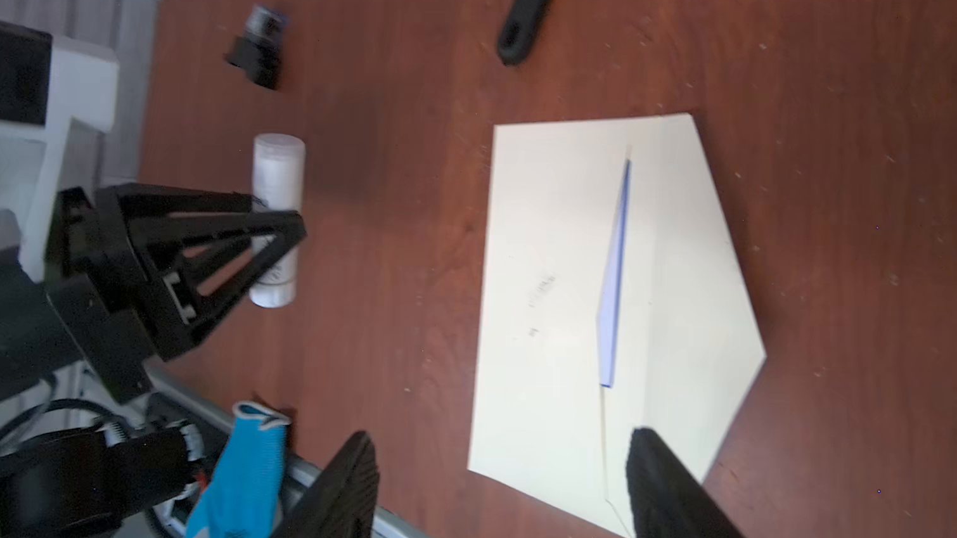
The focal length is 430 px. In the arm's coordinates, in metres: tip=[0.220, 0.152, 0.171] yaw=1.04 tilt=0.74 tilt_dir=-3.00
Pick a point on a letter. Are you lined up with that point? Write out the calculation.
Letter: pixel (614, 286)
Spot straight below the gripper: (643, 329)
Gap right in the image ≈ -0.016 m
Gap up in the image ≈ 0.022 m
Image right, in the arm's axes = (cos(yaw), sin(yaw)) = (cos(1.04), sin(1.04)) = (0.506, 0.862)
Image up, in the arm's axes = (-sin(yaw), cos(yaw)) = (-0.862, 0.506)
Move = gap right × image right + gap up × image up = -0.016 × (0.506, 0.862) + 0.022 × (-0.862, 0.506) = (-0.027, -0.003) m
New position = tip + move = (0.220, 0.152) + (-0.027, -0.003) = (0.193, 0.149) m
Length of the move = √((-0.027)² + (-0.003)²) = 0.027 m
Lined up (within 0.02 m)? 0.027 ≥ 0.02, so no
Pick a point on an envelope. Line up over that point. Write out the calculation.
Envelope: pixel (549, 248)
Spot straight below the gripper: (643, 329)
Gap right in the image ≈ -0.058 m
Gap up in the image ≈ 0.043 m
Image right, in the arm's axes = (cos(yaw), sin(yaw)) = (cos(1.04), sin(1.04)) = (0.506, 0.862)
Image up, in the arm's axes = (-sin(yaw), cos(yaw)) = (-0.862, 0.506)
Move = gap right × image right + gap up × image up = -0.058 × (0.506, 0.862) + 0.043 × (-0.862, 0.506) = (-0.066, -0.028) m
New position = tip + move = (0.220, 0.152) + (-0.066, -0.028) = (0.154, 0.124) m
Length of the move = √((-0.066)² + (-0.028)²) = 0.072 m
Lined up before moving (within 0.02 m)? 0.072 ≥ 0.02, so no
